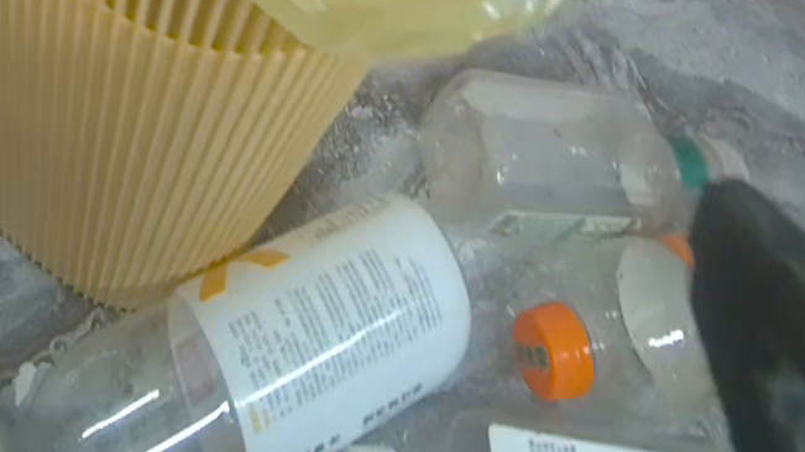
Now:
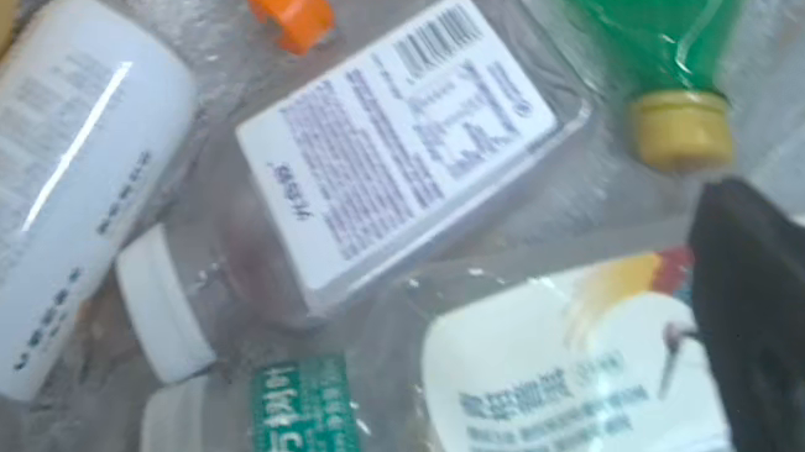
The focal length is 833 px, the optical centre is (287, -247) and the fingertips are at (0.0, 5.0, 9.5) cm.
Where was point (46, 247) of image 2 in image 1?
[333, 401]
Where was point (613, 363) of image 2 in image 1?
out of view
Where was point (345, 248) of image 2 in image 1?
out of view
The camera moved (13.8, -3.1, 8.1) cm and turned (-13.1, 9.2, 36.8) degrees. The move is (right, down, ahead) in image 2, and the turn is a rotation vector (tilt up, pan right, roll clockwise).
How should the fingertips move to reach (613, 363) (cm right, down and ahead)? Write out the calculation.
Same point in image 1: out of view, so can't triangulate
Estimated depth ≈ 20.9 cm
Right of the camera ≈ 8.2 cm
Down from the camera ≈ 14.4 cm
Offset = (right, down, depth) - fingertips = (8.2, 14.4, 20.9) - (0.0, 5.0, 9.5) = (8.2, 9.4, 11.4) cm
Is that point where the fingertips would close? no
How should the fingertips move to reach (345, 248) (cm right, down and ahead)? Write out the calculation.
Same point in image 1: out of view, so can't triangulate
Estimated depth ≈ 24.8 cm
Right of the camera ≈ 1.8 cm
Down from the camera ≈ 13.8 cm
Offset = (right, down, depth) - fingertips = (1.8, 13.8, 24.8) - (0.0, 5.0, 9.5) = (1.8, 8.8, 15.3) cm
Is that point where the fingertips would close? no
